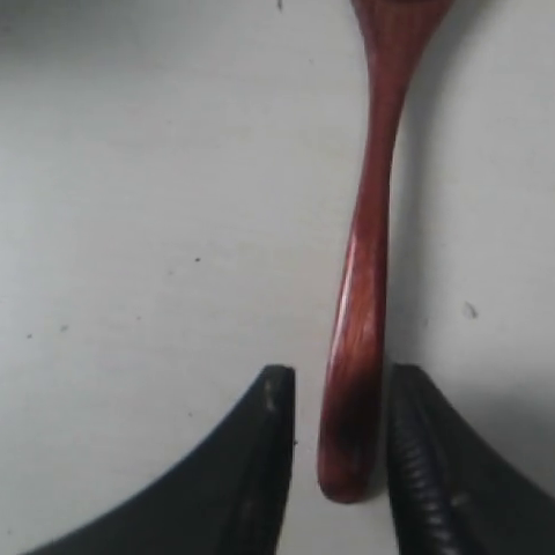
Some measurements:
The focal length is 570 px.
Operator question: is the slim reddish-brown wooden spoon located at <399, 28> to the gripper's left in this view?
no
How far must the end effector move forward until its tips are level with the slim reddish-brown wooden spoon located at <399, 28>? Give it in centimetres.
Approx. 6.2 cm.
